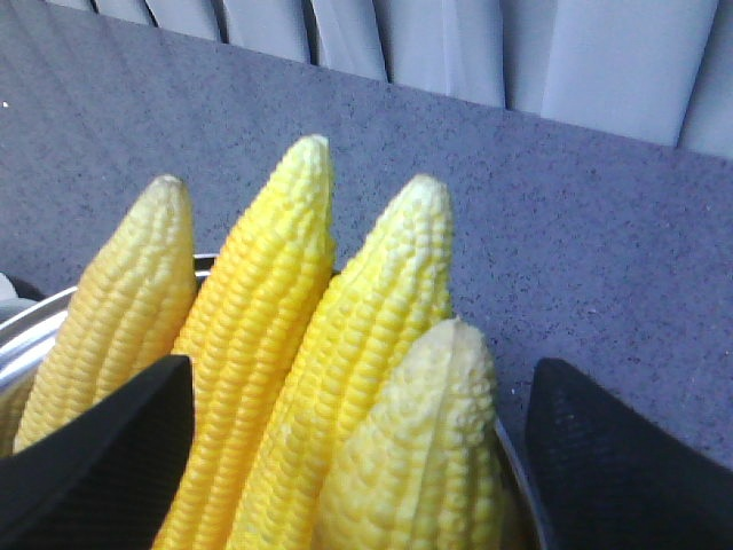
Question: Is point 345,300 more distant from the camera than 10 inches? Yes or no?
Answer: no

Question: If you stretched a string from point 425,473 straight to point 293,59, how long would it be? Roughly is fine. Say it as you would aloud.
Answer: twenty-two inches

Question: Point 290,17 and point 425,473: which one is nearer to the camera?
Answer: point 425,473

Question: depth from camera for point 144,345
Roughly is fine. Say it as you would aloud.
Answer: eight inches

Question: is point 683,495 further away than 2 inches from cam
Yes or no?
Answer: yes

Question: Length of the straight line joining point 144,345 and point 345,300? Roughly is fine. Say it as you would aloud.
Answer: three inches

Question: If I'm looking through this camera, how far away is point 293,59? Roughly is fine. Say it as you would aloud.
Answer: twenty-three inches

